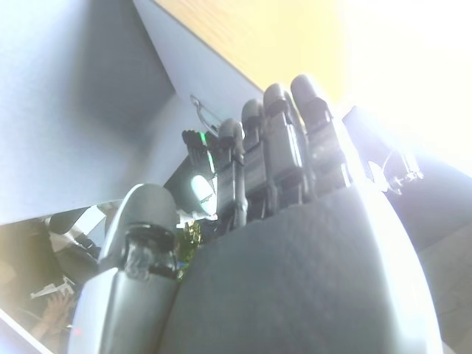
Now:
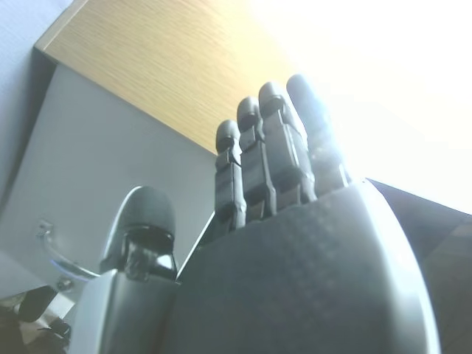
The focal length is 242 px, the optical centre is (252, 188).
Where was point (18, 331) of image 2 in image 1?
[47, 241]
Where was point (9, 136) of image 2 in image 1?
[65, 50]
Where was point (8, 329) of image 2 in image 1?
[40, 237]
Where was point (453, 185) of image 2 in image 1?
out of view
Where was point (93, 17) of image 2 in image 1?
out of view
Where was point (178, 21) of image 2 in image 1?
out of view
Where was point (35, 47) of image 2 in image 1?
out of view
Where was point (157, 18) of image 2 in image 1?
out of view
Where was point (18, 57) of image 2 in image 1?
out of view
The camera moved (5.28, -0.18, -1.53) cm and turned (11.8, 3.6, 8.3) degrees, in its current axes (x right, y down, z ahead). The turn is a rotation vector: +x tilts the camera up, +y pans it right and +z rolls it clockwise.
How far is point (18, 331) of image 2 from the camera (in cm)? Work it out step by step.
Match in image 1: (47, 241)
Lens distortion: too large to triangulate
Depth: about 184.6 cm
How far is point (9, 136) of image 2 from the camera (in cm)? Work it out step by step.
Match in image 1: (65, 50)
Lens distortion: too large to triangulate
Depth: about 27.4 cm
